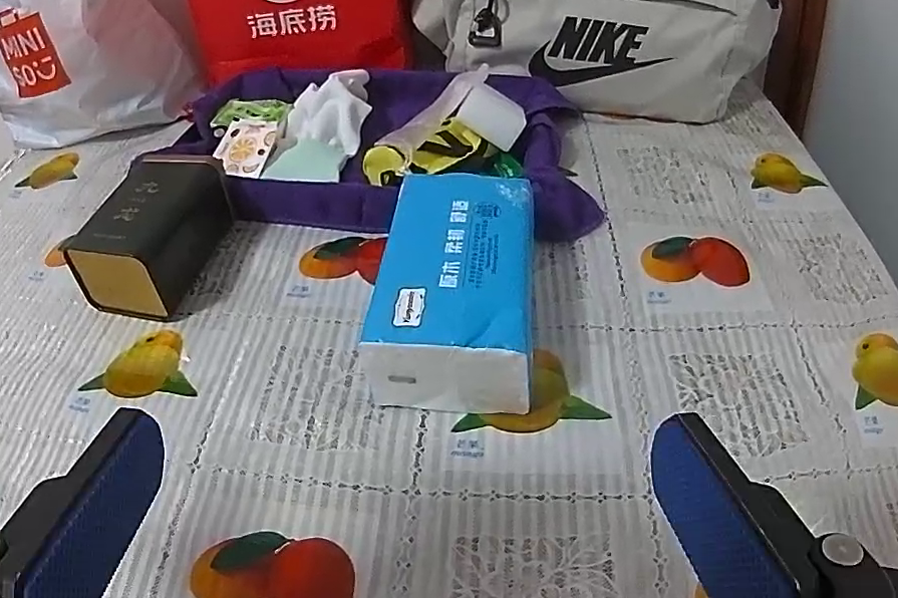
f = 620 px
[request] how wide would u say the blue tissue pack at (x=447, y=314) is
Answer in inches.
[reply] About 3.4 inches, judging by the image.
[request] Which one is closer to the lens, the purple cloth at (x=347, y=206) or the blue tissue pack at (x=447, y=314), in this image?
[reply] The blue tissue pack is nearer.
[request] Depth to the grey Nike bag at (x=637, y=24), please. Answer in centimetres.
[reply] Looks like 53.1 centimetres.
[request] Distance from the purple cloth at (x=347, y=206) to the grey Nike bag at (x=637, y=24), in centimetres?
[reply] Roughly 32.4 centimetres in a straight line.
